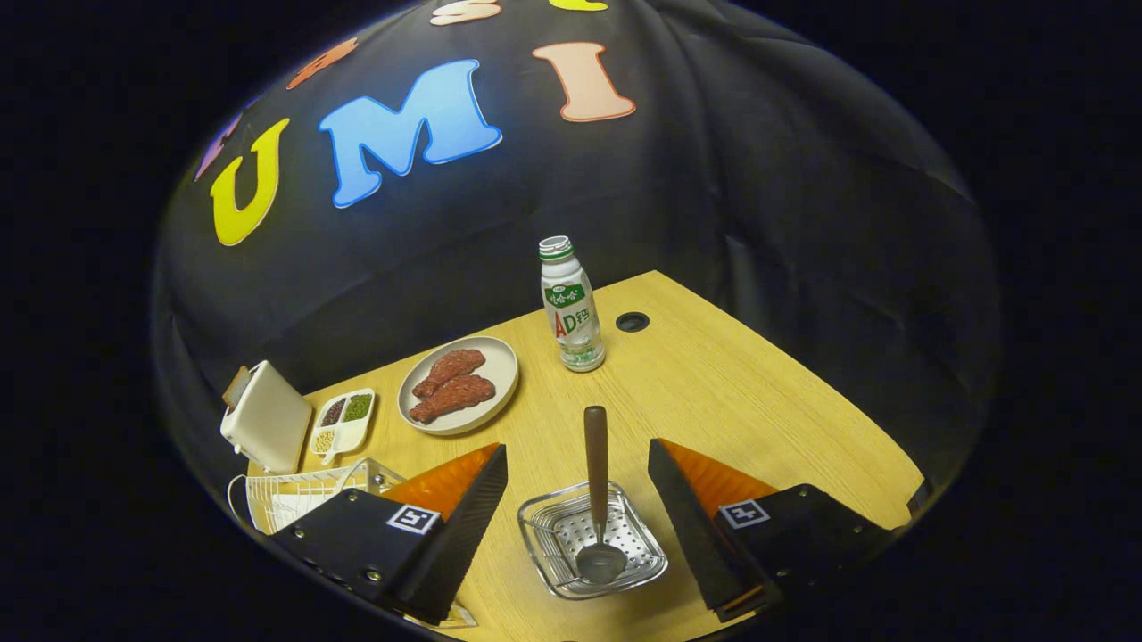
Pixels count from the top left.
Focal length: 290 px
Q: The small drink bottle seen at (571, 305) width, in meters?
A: roughly 0.056 meters
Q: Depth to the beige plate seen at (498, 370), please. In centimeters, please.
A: roughly 40.6 centimeters
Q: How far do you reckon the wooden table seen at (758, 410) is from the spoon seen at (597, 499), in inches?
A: roughly 8.9 inches
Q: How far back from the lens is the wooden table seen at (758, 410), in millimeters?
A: roughly 269 millimeters
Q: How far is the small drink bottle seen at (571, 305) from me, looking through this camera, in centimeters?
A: roughly 31.4 centimeters
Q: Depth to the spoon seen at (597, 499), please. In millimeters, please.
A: roughly 144 millimeters
